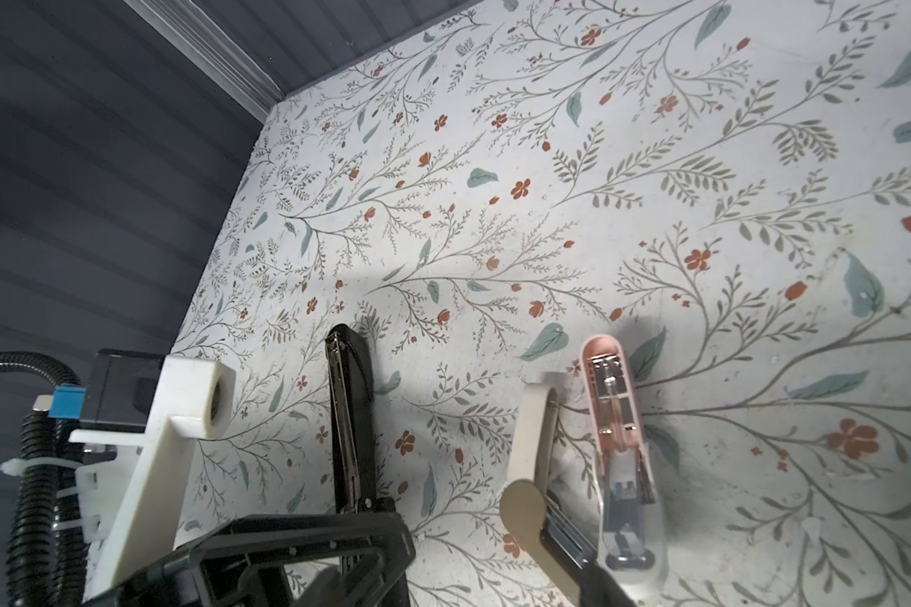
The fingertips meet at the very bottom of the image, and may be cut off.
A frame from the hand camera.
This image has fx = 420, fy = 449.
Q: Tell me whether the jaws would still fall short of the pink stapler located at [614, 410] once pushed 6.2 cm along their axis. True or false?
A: true
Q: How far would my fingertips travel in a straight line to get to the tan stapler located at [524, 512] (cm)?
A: about 12.2 cm
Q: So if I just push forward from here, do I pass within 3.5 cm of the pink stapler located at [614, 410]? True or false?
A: false
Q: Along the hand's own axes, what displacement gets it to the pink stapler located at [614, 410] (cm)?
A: right by 7.6 cm, down by 2.8 cm, forward by 10.9 cm
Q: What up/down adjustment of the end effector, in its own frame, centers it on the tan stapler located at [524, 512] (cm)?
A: down by 7.4 cm
